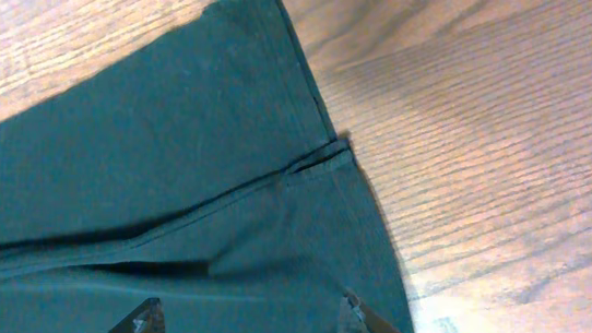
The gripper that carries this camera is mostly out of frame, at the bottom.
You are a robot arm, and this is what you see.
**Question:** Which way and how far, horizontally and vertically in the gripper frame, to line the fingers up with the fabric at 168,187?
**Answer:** 6.4 centimeters left, 3.9 centimeters down

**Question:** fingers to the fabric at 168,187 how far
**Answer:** 19.9 centimeters

